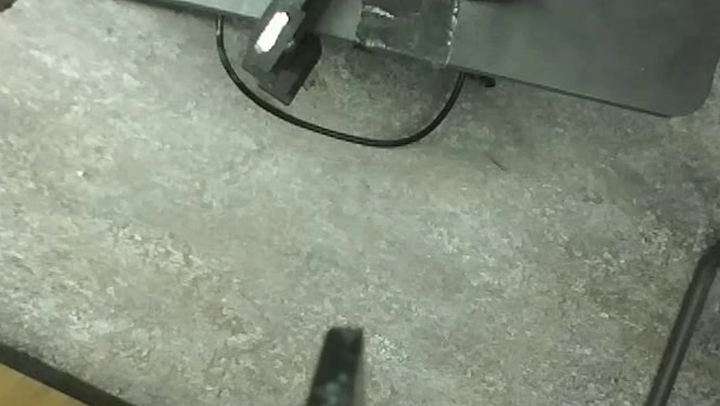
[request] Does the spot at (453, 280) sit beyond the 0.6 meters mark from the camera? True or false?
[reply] True.
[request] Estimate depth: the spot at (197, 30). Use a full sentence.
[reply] The distance between the lens and the spot at (197, 30) is 1.172 meters.
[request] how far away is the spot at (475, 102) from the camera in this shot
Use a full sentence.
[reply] Seen from the camera, the spot at (475, 102) lies at a depth of 1.178 meters.
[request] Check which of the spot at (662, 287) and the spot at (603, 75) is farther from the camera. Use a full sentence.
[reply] Depth comparison of the spot at (662, 287) and the spot at (603, 75): the farther is the spot at (662, 287).
